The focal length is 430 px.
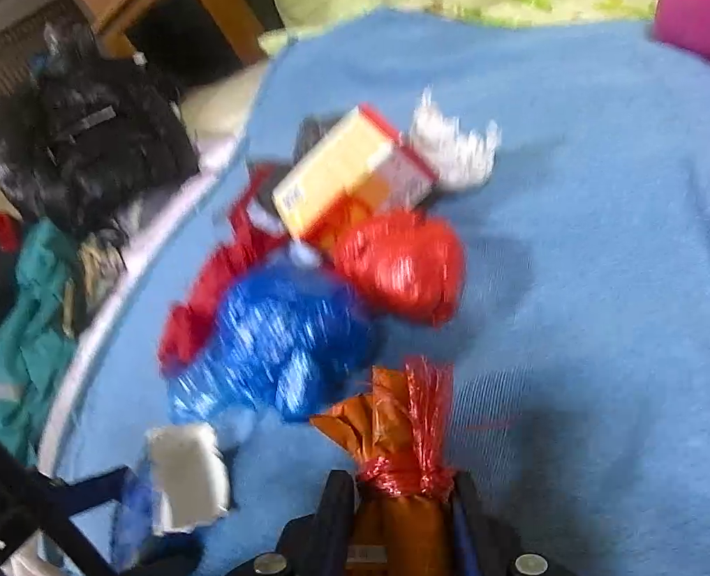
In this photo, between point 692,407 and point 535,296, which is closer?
point 692,407

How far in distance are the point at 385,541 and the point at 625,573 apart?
84 mm

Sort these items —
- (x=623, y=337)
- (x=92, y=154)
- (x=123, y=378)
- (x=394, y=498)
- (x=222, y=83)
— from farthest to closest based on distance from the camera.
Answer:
(x=222, y=83) > (x=92, y=154) > (x=123, y=378) > (x=623, y=337) > (x=394, y=498)

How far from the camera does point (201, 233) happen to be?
0.449 m

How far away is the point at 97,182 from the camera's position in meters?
0.573

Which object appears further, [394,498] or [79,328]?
[79,328]

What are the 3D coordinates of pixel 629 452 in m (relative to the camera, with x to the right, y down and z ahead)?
(0.098, 0.055, 0.122)

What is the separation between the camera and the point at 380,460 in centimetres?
10.9

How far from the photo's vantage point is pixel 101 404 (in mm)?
335

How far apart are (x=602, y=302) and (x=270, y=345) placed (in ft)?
0.483

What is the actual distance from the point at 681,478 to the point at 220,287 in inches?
10.16

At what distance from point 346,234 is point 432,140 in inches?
3.36

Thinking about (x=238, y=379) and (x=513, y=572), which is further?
(x=238, y=379)

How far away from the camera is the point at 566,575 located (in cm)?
5.9

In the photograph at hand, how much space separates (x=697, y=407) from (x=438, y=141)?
7.87 inches

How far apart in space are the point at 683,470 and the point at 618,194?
160 millimetres

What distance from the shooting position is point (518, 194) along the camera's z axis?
0.247m

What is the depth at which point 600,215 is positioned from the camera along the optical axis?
20.4 cm

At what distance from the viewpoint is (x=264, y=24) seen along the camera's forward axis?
2.888ft

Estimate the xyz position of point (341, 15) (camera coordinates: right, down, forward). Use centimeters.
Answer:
(-4.6, -64.7, 86.3)

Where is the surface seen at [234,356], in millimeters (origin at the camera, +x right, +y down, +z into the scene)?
(-55, 30, 189)

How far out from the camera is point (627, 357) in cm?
14.7

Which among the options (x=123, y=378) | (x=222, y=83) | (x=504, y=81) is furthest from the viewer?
(x=222, y=83)
